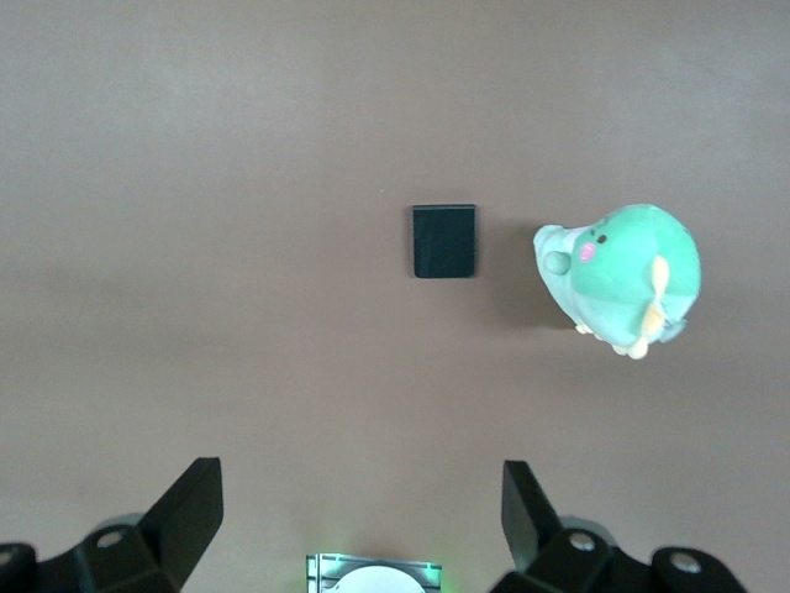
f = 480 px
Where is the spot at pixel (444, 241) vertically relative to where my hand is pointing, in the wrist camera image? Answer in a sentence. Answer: Aligning the fingers with the spot at pixel (444, 241), as seen in the wrist camera, takes a vertical move of 8.0 cm up.
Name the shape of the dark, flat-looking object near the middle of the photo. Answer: Roughly rectangular
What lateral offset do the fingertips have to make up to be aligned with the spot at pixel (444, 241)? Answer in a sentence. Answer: Relative to the jaws, the side-to-side position of the spot at pixel (444, 241) is 7.0 cm right.
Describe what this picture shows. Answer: A green plush toy and a small dark block sit on a plain greyish-beige surface, with black gripper fingers at the bottom edge.
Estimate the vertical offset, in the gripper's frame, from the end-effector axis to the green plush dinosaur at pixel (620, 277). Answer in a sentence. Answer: The TCP, moving up or down in the tool frame to center on the green plush dinosaur at pixel (620, 277), needs to go 5.0 cm up.
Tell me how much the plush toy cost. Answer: I can't tell the plush toy's price from a photo.
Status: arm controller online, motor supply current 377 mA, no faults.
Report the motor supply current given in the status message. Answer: 377 mA
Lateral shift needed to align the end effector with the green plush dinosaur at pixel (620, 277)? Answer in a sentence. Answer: The left/right displacement of the green plush dinosaur at pixel (620, 277) relative to the tool tip is 19.4 cm right.
